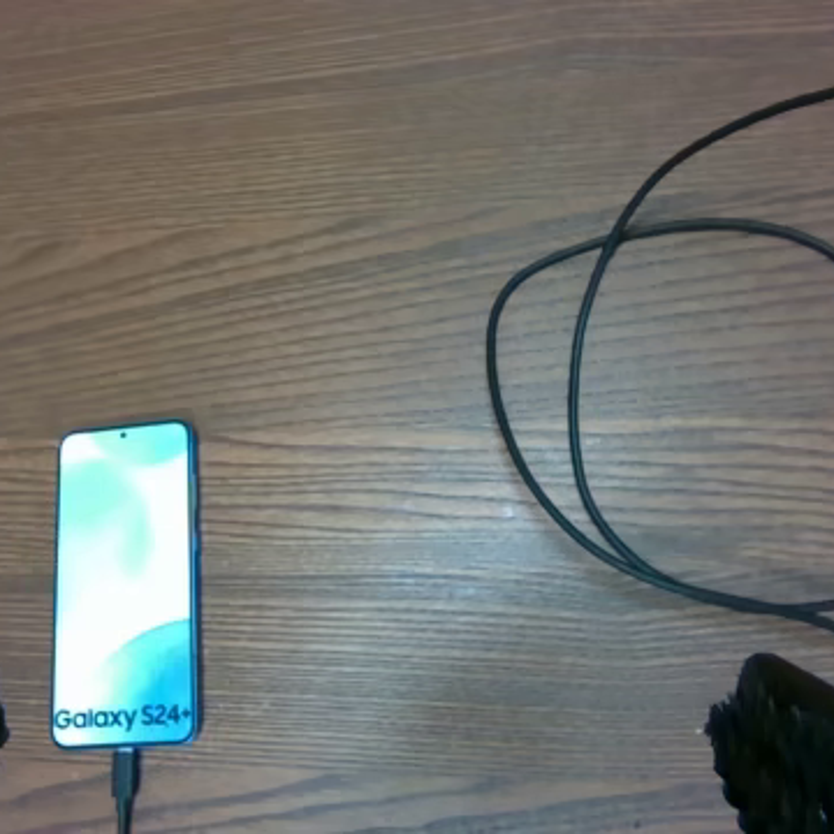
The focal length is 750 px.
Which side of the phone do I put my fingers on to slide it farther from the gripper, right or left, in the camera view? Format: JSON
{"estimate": "right"}

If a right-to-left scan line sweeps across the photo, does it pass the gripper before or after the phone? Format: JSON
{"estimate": "before"}

